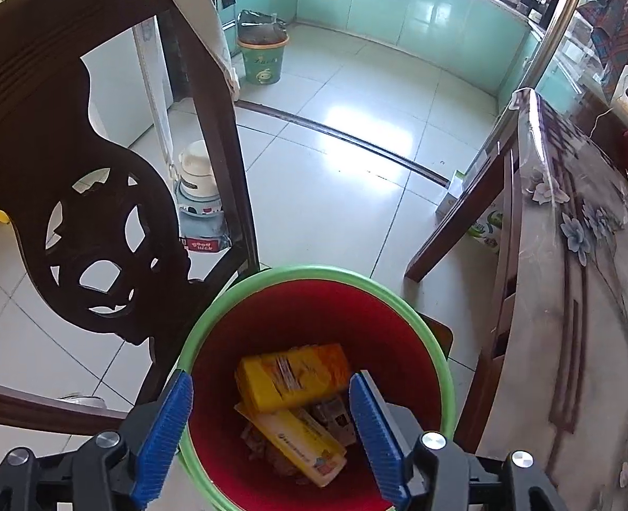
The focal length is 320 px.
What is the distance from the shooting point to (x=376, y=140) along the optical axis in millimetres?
1439

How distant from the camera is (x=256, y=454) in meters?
0.339

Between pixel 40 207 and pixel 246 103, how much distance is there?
1.501 meters

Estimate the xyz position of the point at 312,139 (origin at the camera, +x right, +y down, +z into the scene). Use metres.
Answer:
(0.003, -0.514, 1.376)

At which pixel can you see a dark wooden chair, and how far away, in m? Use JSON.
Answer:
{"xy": [24, 190], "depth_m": 0.154}

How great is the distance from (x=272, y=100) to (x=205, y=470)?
63.83 inches

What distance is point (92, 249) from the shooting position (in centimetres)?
22.9

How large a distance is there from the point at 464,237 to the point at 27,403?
1368 millimetres

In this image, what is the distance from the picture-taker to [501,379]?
0.727ft

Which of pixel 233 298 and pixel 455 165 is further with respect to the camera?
pixel 455 165

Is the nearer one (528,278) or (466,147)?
(528,278)

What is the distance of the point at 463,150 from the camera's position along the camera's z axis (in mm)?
1527

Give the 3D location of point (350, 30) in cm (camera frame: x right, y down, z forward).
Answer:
(35.3, -179.8, 212.0)

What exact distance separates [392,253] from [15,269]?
1.489 metres

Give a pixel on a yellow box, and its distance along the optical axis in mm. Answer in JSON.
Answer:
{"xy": [292, 377], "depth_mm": 331}

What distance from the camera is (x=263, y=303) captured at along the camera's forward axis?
0.970 ft

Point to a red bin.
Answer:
[314,490]

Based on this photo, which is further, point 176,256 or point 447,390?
point 176,256

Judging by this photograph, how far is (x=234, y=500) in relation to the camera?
0.197 meters

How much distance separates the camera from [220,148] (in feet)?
1.155
